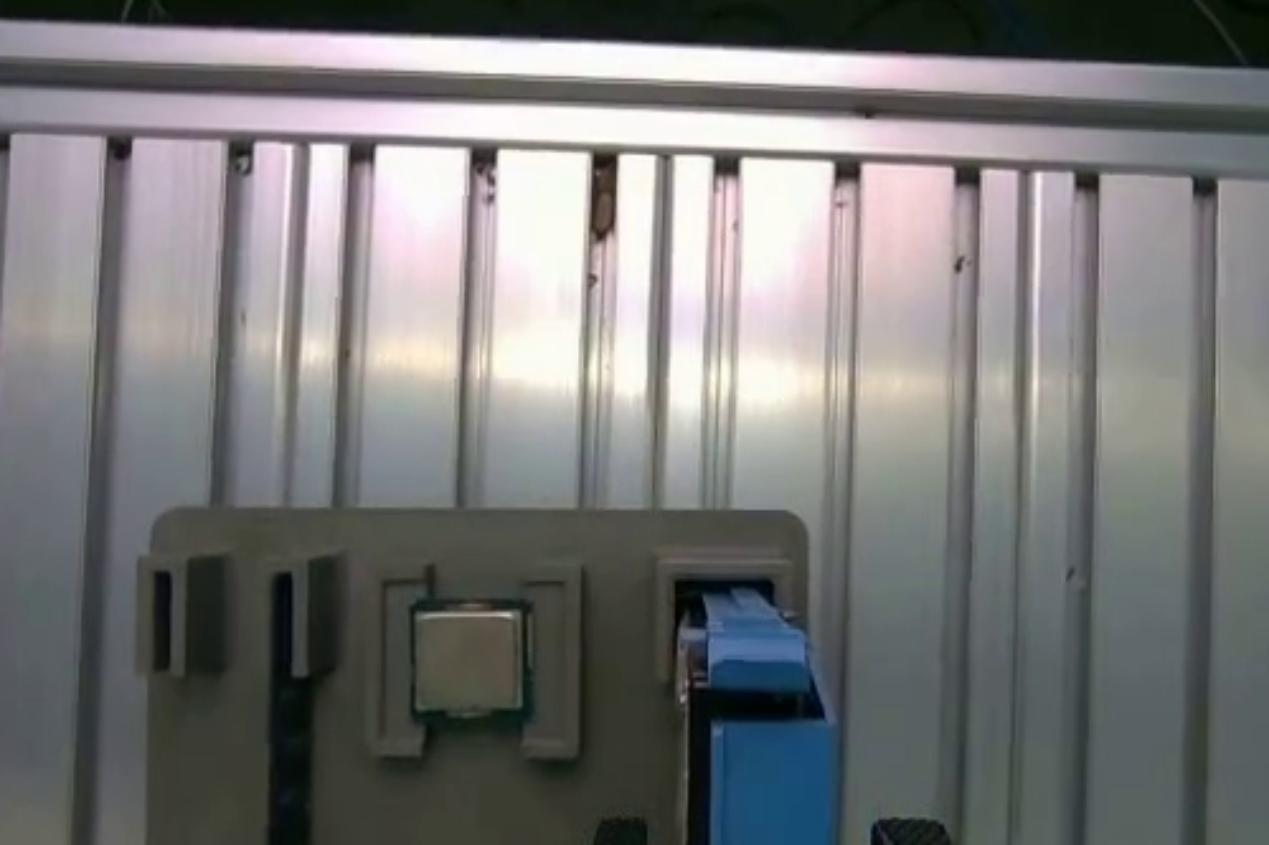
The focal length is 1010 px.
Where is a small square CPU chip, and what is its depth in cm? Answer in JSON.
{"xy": [470, 663], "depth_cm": 30.3}
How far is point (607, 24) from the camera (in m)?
1.164
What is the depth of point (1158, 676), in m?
0.327
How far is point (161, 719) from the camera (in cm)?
31.4
